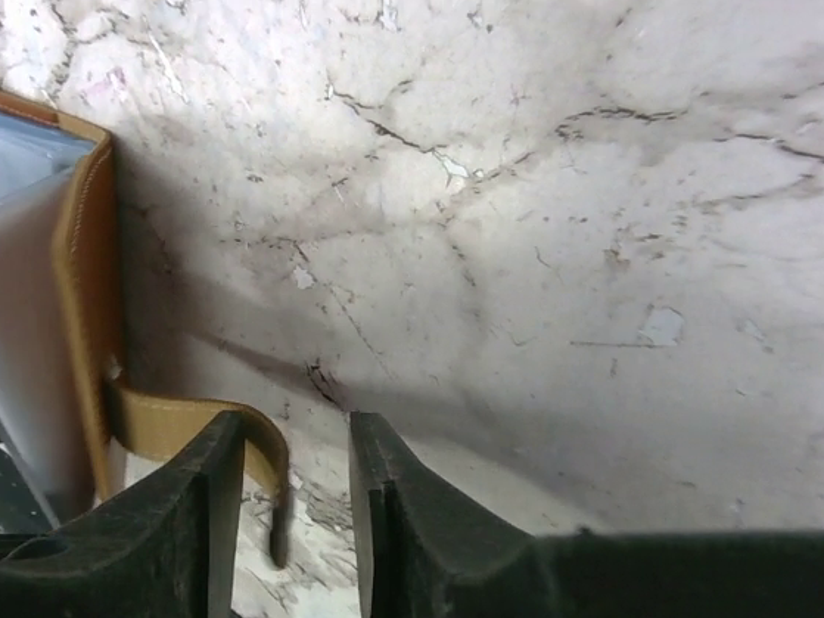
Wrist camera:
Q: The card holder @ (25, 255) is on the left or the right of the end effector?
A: left
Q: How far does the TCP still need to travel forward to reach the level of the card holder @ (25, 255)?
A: 3.6 cm
